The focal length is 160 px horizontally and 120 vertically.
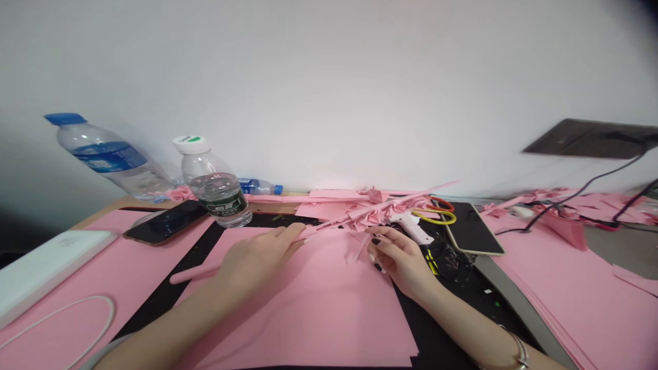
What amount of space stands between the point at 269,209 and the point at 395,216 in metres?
0.281

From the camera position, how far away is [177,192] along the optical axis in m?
0.313

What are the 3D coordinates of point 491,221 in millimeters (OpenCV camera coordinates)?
(373, 112, 380)

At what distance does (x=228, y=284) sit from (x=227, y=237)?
0.157m

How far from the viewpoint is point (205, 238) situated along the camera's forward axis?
30.1 cm

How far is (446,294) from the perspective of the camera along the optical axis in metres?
0.204

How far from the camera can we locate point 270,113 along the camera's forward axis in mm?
1445

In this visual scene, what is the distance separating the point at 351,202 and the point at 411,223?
14.0 cm

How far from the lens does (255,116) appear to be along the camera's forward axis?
1514mm

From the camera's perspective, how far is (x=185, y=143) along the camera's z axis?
0.188 meters

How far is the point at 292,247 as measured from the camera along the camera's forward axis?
0.223 metres

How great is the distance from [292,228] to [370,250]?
5.00 inches

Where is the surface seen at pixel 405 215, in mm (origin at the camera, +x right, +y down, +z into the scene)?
(165, 89, 354)

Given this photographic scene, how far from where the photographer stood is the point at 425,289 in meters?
0.201

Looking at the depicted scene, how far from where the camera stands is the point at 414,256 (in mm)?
221

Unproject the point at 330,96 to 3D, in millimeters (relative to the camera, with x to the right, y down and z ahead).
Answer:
(9, -887, 1248)
